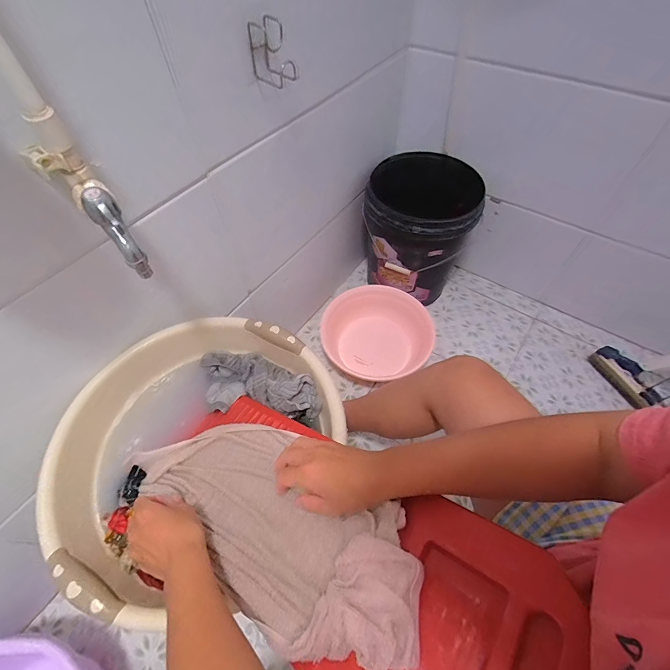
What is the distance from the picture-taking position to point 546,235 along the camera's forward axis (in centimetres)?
98.3

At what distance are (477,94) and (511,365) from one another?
755 millimetres

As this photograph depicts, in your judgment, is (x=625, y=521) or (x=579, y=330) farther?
(x=579, y=330)

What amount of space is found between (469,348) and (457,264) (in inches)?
14.58

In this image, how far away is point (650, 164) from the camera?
30.38 inches

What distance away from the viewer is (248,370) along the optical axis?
0.63 meters

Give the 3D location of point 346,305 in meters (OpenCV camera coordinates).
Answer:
(0.037, -0.092, 1.085)

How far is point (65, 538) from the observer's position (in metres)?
0.44

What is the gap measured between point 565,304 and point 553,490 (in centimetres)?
98.2

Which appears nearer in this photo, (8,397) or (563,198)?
(8,397)

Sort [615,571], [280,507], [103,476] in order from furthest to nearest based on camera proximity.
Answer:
[103,476]
[280,507]
[615,571]

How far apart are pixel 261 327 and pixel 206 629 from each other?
40.0cm

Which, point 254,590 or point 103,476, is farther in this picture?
point 103,476

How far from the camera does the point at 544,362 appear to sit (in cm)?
103.9

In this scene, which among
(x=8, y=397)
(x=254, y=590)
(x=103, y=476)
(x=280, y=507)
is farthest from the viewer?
(x=8, y=397)

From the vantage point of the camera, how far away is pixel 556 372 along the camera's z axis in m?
1.02

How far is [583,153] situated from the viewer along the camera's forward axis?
905mm

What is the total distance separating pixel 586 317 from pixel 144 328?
48.91 inches

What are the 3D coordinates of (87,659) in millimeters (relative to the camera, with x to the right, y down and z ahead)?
(-479, 629, 668)

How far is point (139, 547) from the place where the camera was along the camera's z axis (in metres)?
0.38

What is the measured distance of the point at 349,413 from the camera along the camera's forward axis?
82.9cm

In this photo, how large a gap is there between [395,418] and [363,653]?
43.6 cm

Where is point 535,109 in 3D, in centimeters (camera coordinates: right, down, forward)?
(51.0, -57.4, 87.6)
